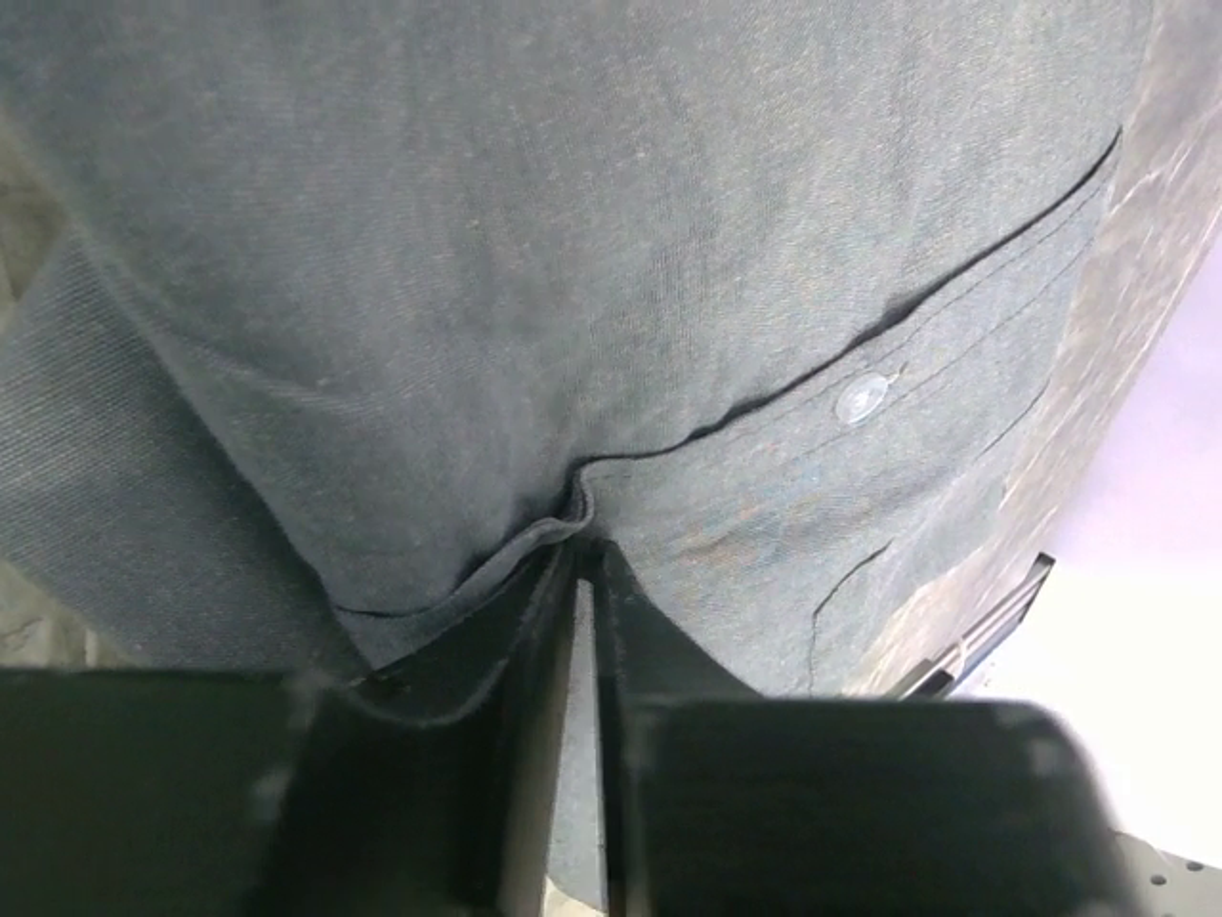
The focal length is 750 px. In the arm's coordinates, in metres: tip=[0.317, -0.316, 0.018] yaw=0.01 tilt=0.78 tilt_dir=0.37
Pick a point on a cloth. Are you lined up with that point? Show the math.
Cloth: at (422, 295)
Spot straight below the gripper: (578, 552)
Gap right in the image ≈ -0.029 m
Gap up in the image ≈ 0.066 m
Image right, in the arm's axes = (cos(yaw), sin(yaw)) = (cos(0.01), sin(0.01)) = (1.000, 0.010)
Image up, in the arm's axes = (-sin(yaw), cos(yaw)) = (-0.010, 1.000)
Move = gap right × image right + gap up × image up = -0.029 × (1.000, 0.010) + 0.066 × (-0.010, 1.000) = (-0.030, 0.066) m
Target = tip + move = (0.317, -0.316) + (-0.030, 0.066) = (0.287, -0.250) m
Length of the move = √((-0.030)² + 0.066²) = 0.072 m
Lined up (within 0.02 m)? 0.072 ≥ 0.02, so no
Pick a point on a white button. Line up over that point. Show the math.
White button: at (863, 396)
Spot straight below the gripper: (578, 552)
Gap right in the image ≈ 0.079 m
Gap up in the image ≈ 0.010 m
Image right, in the arm's axes = (cos(yaw), sin(yaw)) = (cos(0.01), sin(0.01)) = (1.000, 0.010)
Image up, in the arm's axes = (-sin(yaw), cos(yaw)) = (-0.010, 1.000)
Move = gap right × image right + gap up × image up = 0.079 × (1.000, 0.010) + 0.010 × (-0.010, 1.000) = (0.079, 0.011) m
Target = tip + move = (0.317, -0.316) + (0.079, 0.011) = (0.396, -0.305) m
Length of the move = √(0.079² + 0.011²) = 0.080 m
Already lined up (within 0.02 m)? 0.080 ≥ 0.02, so no
